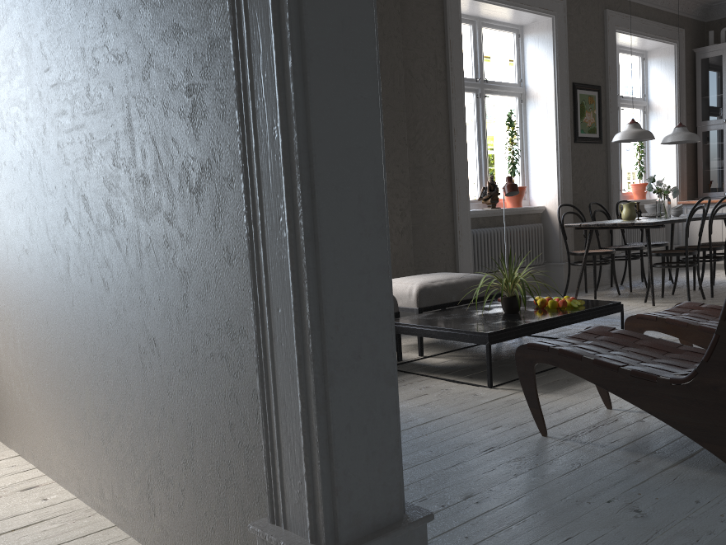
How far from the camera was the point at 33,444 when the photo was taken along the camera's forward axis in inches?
118

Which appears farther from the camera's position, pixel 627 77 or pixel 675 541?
pixel 627 77

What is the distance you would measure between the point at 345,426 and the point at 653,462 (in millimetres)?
1621

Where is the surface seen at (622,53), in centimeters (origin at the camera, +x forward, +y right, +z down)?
(881, 317, -268)

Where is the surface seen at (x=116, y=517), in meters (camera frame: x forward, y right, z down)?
(2.34, -0.78, 0.78)

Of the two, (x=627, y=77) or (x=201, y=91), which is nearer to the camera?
(x=201, y=91)

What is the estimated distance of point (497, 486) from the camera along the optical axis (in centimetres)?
244

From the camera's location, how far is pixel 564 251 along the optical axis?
24.4 feet

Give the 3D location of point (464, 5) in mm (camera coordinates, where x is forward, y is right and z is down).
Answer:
(6658, 926, -2431)

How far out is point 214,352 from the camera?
1717 millimetres

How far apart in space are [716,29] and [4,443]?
9356 millimetres

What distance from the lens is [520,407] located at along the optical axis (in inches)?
132

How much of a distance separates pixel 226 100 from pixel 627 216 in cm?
582

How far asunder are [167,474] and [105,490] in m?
0.52

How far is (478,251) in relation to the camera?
6821mm

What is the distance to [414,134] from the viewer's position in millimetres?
6101

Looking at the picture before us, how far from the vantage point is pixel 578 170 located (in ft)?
25.0

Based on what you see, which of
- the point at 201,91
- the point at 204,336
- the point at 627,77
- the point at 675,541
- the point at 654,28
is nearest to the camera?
the point at 201,91

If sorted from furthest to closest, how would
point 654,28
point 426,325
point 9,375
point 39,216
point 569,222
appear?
1. point 654,28
2. point 569,222
3. point 426,325
4. point 9,375
5. point 39,216

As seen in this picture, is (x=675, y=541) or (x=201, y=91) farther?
(x=675, y=541)

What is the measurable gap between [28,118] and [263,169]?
1533 mm

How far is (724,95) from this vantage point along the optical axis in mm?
8830

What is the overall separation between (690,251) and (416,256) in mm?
2381
